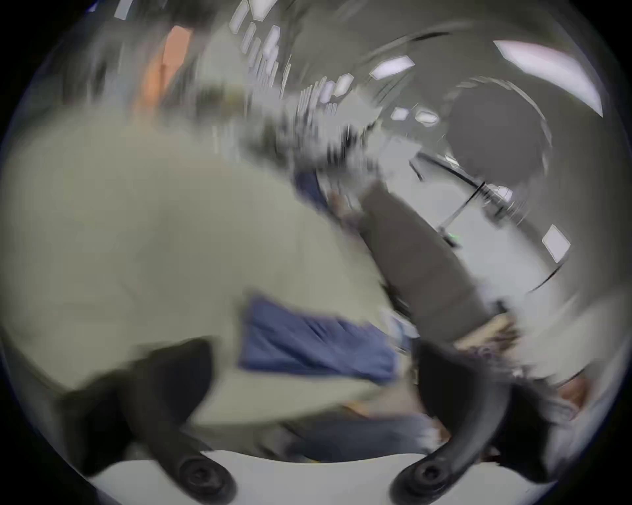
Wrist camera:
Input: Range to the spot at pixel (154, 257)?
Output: The distance from the camera to the spot at pixel (154, 257) is 233 millimeters.
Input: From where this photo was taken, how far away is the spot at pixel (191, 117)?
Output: Looking through the camera, the spot at pixel (191, 117) is about 2779 millimeters away.
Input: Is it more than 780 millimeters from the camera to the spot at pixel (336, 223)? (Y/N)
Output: Y
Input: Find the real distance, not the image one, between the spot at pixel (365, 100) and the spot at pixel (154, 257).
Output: A string stretched from the spot at pixel (365, 100) to the spot at pixel (154, 257) would measure 6853 millimeters.
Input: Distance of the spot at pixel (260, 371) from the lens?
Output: Seen from the camera, the spot at pixel (260, 371) lies at a depth of 234 millimeters.
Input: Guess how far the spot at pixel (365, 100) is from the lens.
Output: The distance between the lens and the spot at pixel (365, 100) is 4586 millimeters.
